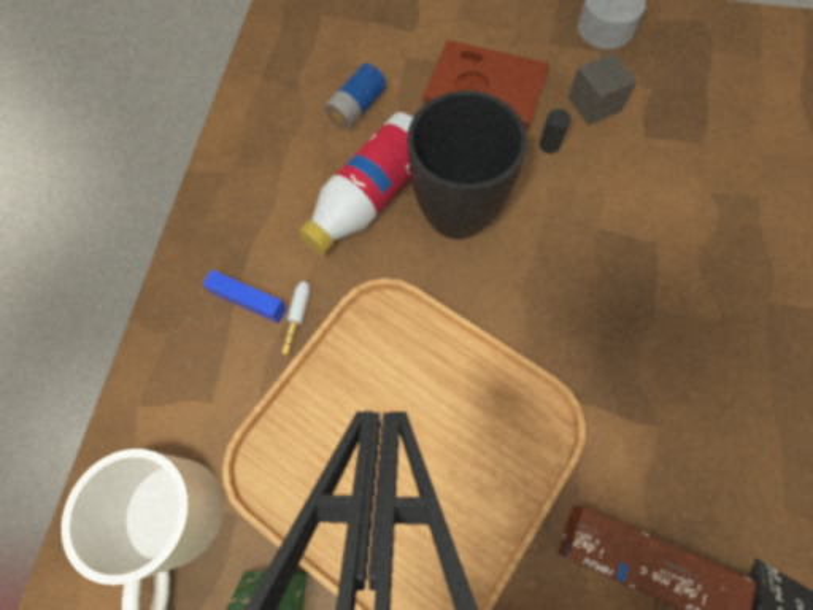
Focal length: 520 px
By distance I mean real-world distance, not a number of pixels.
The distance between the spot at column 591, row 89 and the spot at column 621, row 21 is 3.9 inches.
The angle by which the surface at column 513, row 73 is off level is 0°.
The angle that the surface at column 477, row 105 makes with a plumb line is 1°.
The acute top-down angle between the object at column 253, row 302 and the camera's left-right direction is 25°.
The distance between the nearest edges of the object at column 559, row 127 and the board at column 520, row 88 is 0.6 inches.
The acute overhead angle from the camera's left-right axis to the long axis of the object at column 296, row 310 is 79°.
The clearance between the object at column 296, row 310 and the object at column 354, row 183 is 1.1 inches.
